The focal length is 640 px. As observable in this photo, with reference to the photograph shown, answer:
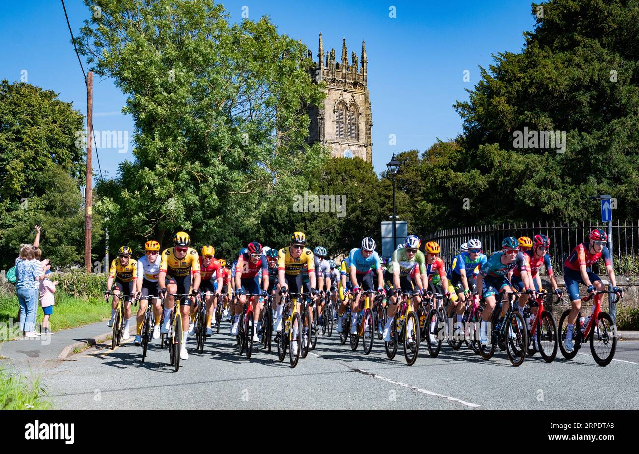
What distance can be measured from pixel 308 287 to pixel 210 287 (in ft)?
7.27

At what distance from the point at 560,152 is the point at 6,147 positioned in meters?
35.2

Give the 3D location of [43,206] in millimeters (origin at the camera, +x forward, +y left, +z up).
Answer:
(46719, 20126, 1488)

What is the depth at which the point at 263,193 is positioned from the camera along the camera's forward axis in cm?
3322

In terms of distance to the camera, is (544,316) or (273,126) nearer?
(544,316)

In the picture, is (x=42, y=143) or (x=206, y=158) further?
(x=42, y=143)

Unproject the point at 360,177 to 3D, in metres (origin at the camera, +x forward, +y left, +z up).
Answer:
(69.44, -4.45, 5.41)

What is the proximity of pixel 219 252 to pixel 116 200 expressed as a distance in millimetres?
37694

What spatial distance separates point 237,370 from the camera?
9430 mm

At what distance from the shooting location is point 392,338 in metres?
11.0

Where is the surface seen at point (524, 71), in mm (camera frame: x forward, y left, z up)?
(29484, -9422, 7137)

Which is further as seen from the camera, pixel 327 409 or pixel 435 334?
pixel 435 334

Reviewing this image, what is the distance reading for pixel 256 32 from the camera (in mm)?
35656

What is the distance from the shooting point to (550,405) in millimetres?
6422

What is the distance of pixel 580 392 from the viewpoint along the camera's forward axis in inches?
285

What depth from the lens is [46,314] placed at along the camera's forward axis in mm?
13664

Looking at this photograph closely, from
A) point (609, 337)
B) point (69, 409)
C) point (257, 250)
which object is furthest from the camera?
point (257, 250)

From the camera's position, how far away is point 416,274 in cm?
1095

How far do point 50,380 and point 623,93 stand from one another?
24.7 meters

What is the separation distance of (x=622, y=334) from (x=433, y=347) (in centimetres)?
644

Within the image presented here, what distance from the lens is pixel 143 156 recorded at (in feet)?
94.3

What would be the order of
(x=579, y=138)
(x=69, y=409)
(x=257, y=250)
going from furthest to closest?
(x=579, y=138), (x=257, y=250), (x=69, y=409)
